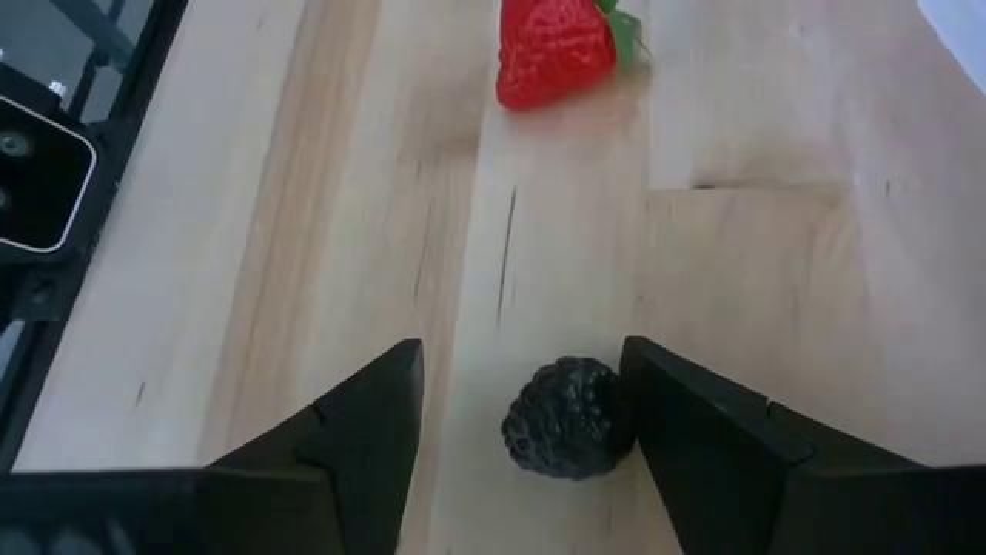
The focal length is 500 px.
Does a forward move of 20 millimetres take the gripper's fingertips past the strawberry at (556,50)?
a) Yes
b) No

b

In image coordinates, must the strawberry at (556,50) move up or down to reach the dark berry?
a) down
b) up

a

